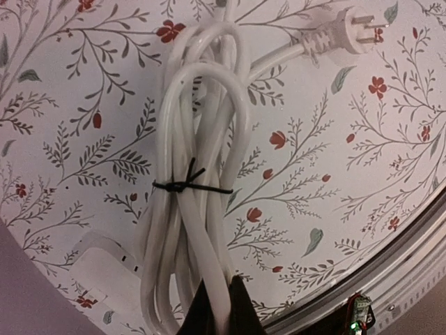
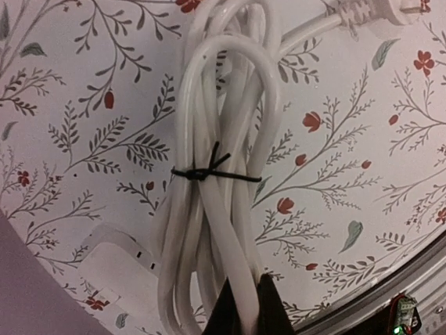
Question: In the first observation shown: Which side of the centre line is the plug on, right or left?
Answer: right

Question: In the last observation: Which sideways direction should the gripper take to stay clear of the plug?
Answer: left

